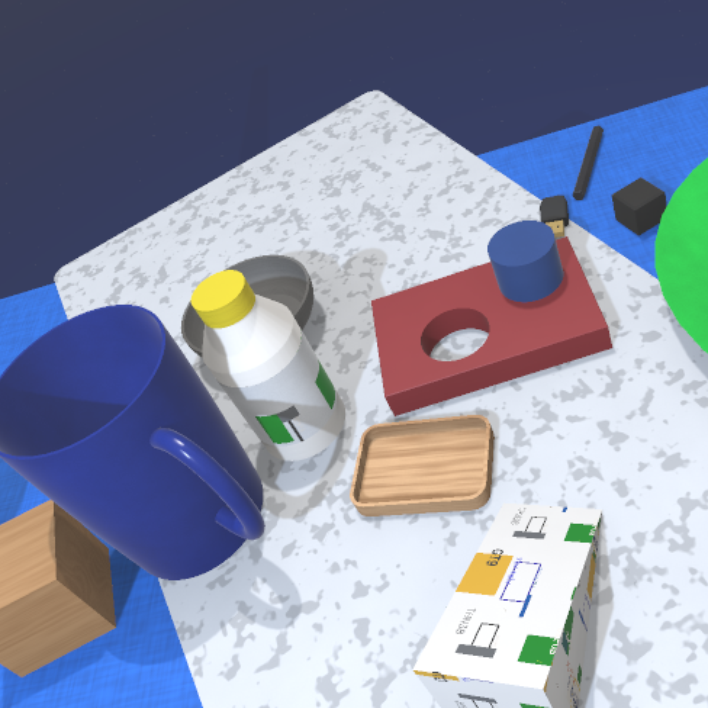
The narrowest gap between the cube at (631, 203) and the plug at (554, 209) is 0.03m.
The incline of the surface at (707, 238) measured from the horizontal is 21 deg.
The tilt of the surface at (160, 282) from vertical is 90 deg.
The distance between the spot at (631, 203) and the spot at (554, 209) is 0.06m.
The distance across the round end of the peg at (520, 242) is 0.04m.
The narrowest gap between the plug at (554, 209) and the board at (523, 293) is 0.02m.
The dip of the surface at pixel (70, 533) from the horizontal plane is 90 deg.
